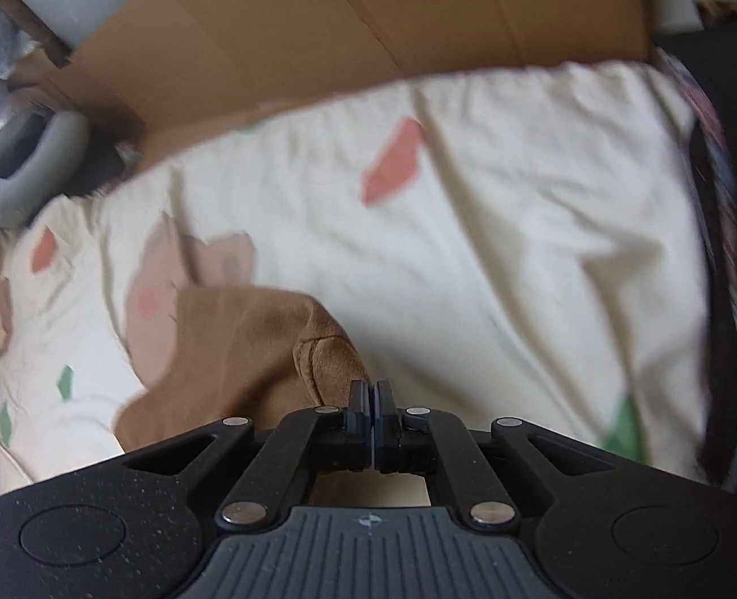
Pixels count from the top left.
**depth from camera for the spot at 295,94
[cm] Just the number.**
42.0

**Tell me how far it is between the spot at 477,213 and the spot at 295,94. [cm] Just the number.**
29.1

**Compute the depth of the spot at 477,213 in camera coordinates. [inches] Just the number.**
9.4

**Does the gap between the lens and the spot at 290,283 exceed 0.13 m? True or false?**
true

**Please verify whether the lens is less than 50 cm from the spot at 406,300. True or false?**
true

